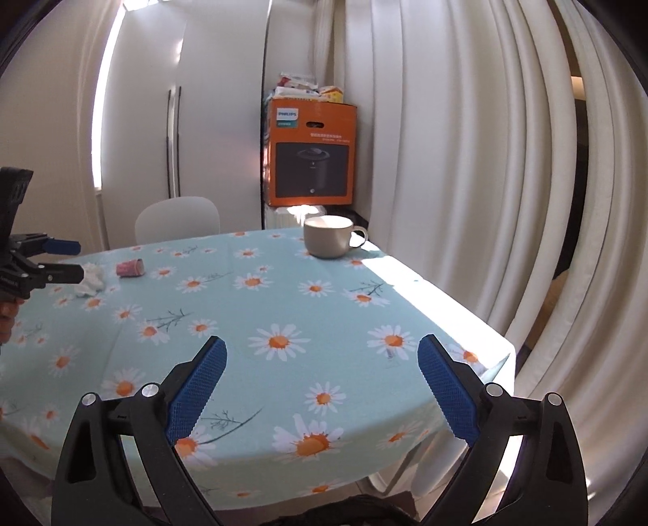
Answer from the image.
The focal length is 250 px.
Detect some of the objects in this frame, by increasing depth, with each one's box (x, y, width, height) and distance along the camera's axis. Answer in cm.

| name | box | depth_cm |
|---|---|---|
| pink cup | [116, 259, 29, 18] | 39.1 |
| beige mug | [303, 215, 65, 44] | 47.6 |
| white chair | [135, 197, 85, 47] | 92.5 |
| yellow plastic package | [319, 86, 24, 17] | 103.9 |
| orange cardboard box | [263, 99, 94, 108] | 108.2 |

